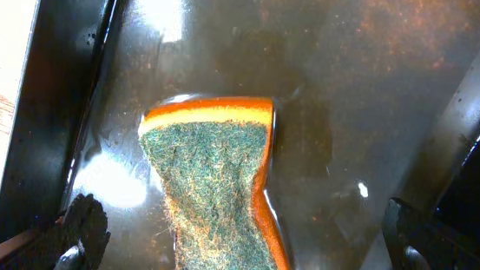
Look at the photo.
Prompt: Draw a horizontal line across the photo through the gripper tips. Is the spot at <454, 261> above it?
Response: no

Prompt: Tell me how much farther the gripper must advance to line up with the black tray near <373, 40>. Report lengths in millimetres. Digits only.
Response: 53

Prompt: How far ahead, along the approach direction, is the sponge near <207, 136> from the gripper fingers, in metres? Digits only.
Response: 0.021

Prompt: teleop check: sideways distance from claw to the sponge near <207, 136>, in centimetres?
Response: left: 1.3

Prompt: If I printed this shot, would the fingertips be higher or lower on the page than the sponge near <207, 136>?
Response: lower

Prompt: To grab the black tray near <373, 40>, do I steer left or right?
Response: right

